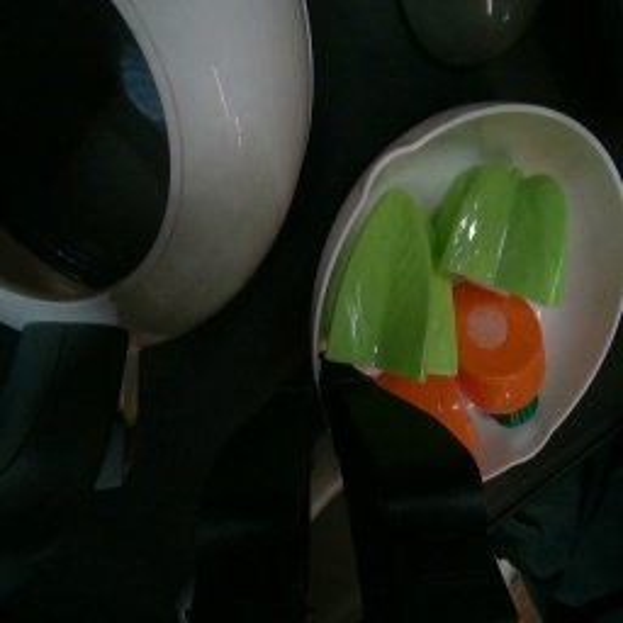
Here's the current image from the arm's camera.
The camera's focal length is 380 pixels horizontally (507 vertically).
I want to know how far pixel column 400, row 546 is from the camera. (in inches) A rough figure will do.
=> Around 3in.
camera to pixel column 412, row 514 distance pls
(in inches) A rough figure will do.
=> Around 3in.
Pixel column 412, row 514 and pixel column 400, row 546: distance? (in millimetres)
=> Around 5mm.
